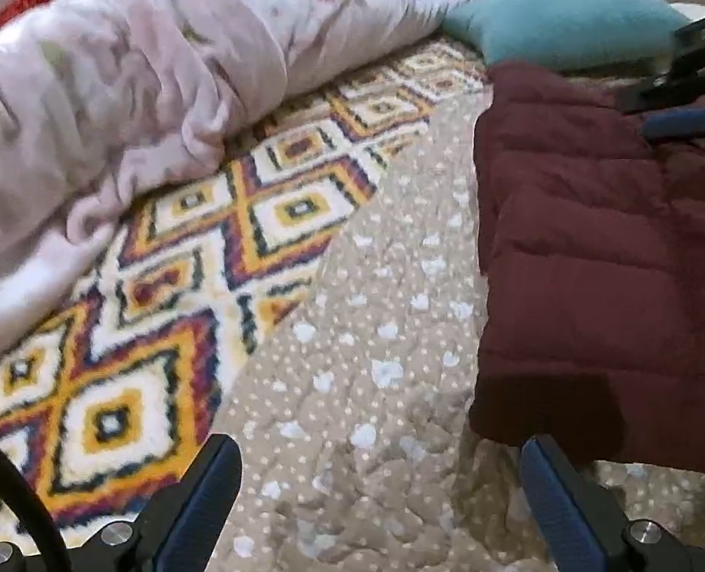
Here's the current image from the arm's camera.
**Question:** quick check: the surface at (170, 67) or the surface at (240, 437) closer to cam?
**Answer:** The surface at (240, 437)

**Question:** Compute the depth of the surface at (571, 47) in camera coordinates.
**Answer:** ~57.3 cm

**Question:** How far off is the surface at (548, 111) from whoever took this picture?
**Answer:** ~26.6 cm

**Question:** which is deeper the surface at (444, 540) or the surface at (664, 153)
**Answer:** The surface at (664, 153)

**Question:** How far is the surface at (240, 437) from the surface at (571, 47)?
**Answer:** ~69.9 cm

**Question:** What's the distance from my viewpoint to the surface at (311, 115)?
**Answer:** ~56.0 cm

